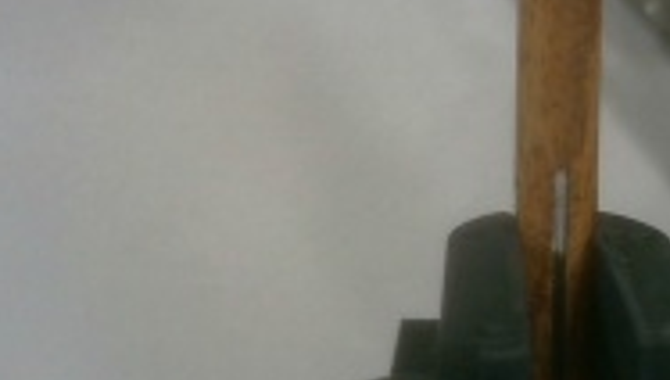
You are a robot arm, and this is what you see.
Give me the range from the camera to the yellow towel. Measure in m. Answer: Not in this picture
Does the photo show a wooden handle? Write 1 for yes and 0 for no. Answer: 1
